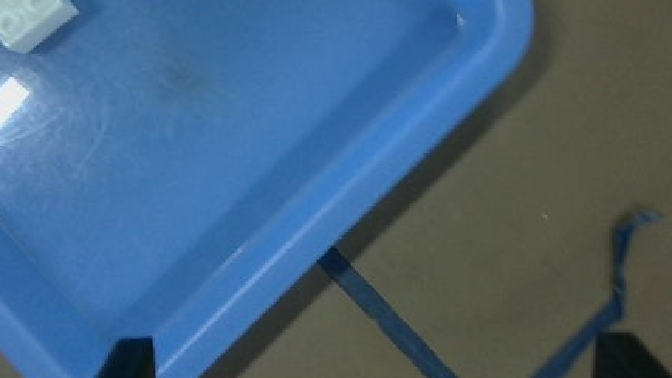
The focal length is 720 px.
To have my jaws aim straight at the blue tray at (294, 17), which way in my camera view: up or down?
up
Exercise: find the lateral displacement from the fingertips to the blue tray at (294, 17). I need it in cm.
2 left
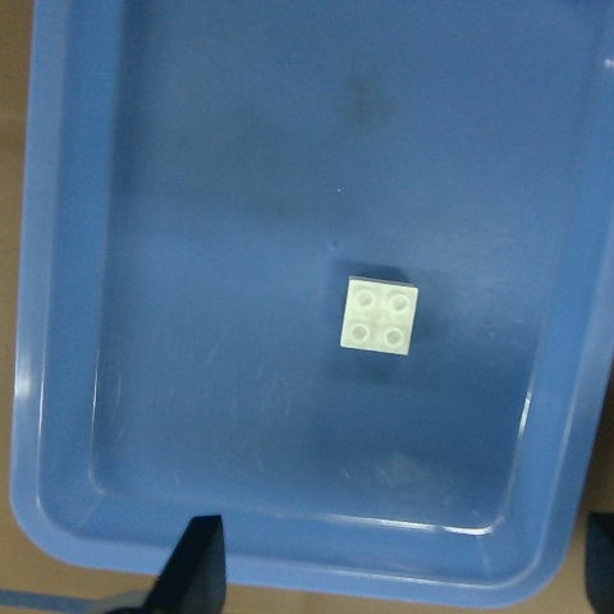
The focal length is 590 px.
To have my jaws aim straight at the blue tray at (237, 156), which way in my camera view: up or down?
up
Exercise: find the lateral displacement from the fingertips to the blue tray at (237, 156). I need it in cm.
7 left
